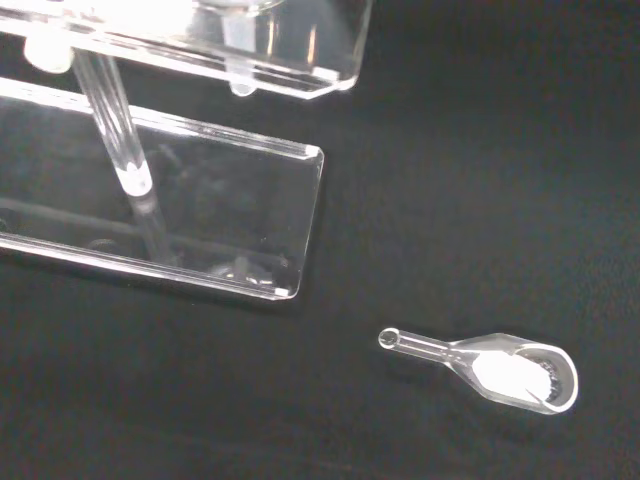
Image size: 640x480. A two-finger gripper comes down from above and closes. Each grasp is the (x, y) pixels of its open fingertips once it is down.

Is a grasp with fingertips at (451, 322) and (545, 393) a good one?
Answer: No

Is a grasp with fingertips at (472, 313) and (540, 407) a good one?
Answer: No

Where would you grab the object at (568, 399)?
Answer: [[489, 400], [519, 322]]

